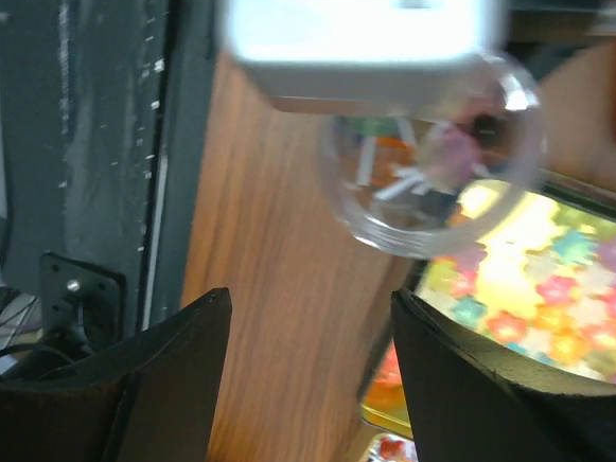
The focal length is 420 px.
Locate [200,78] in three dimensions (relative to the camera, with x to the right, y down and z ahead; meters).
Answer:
(-0.066, -0.094, 0.262)

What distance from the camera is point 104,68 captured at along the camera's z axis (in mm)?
259

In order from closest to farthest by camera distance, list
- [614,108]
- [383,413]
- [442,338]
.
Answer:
1. [442,338]
2. [614,108]
3. [383,413]

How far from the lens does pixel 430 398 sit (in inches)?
3.88

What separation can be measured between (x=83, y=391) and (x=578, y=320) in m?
0.27

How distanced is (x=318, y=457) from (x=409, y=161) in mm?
292

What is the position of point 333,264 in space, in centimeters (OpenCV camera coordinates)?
(1.7, 2.2, 27.7)

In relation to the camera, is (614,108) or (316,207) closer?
(614,108)

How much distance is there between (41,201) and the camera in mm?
308

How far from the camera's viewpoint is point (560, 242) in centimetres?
22.7

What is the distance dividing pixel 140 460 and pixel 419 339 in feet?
0.23

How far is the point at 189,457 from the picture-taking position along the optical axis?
0.328ft

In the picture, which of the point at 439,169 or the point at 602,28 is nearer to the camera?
the point at 602,28

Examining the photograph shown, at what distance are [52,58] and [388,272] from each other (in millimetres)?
251

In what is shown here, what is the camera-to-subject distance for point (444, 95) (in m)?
0.07

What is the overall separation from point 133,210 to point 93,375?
0.24 meters

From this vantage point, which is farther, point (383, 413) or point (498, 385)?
point (383, 413)

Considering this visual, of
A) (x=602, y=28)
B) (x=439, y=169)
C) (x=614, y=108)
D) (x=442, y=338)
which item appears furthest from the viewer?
(x=614, y=108)

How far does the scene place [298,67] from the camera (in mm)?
65

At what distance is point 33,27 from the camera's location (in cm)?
25.7

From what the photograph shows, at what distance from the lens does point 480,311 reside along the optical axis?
0.25m

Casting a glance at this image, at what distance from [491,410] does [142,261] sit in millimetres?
293

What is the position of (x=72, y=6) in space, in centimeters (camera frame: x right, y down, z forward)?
(-13.8, -13.1, 24.8)
